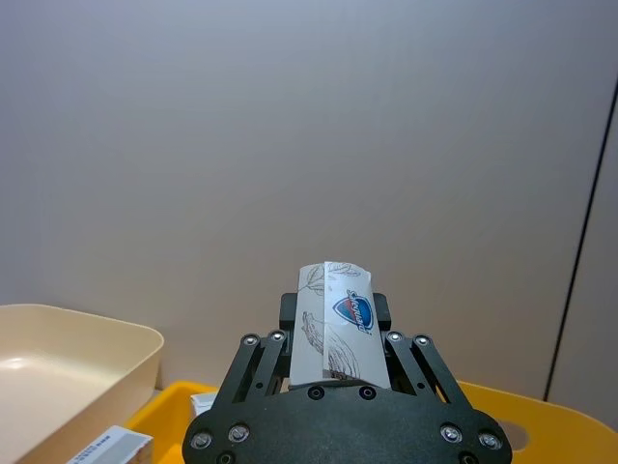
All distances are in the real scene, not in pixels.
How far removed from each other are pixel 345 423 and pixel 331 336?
0.112 feet

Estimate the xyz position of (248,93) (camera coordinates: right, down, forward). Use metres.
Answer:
(-0.073, -0.162, 0.443)

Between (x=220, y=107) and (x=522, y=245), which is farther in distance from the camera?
(x=220, y=107)

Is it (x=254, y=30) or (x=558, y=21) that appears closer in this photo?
(x=558, y=21)

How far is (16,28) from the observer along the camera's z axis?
499mm

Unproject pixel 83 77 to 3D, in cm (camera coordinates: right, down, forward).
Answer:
(-29.4, -19.9, 48.7)

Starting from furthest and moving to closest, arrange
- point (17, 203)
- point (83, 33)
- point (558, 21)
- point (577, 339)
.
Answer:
1. point (17, 203)
2. point (83, 33)
3. point (577, 339)
4. point (558, 21)

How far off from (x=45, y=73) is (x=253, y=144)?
1.006 ft

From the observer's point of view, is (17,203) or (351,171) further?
(17,203)

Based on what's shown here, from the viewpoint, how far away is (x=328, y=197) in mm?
437

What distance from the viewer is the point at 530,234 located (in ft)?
1.301

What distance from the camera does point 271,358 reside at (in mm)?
140

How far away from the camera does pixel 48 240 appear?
529 mm

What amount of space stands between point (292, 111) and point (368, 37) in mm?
114

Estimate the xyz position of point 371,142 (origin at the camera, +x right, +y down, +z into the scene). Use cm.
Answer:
(6.7, -9.9, 42.1)

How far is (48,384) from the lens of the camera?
47.7 centimetres

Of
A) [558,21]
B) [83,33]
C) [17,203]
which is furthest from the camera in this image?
[17,203]

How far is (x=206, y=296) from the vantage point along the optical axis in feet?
1.588

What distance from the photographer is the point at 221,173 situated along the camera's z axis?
0.461 meters

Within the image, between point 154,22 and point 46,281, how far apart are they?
38.5 centimetres

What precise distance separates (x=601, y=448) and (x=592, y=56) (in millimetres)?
375

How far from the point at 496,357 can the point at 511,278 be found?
8.9cm

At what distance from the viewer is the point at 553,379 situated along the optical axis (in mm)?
406
